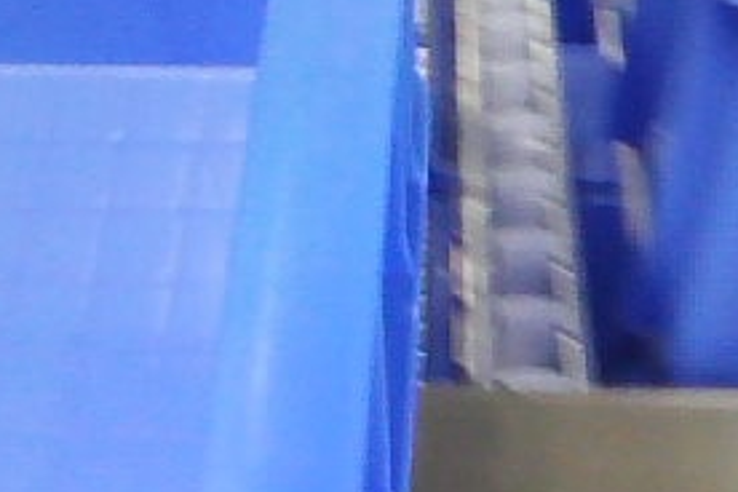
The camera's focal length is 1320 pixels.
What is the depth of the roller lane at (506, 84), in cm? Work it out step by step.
Actual span ≈ 4.4 cm
Opposite edges: (454, 85), (561, 83)
Span in pixels = √((561 − 454)² + (85 − 83)²) = 107 px
Distance = focal length × actual span / span in pixels = 1320 × 4.4 / 107 = 54.3 cm
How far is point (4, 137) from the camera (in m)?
0.336
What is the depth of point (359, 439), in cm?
11.8
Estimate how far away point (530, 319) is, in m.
0.424
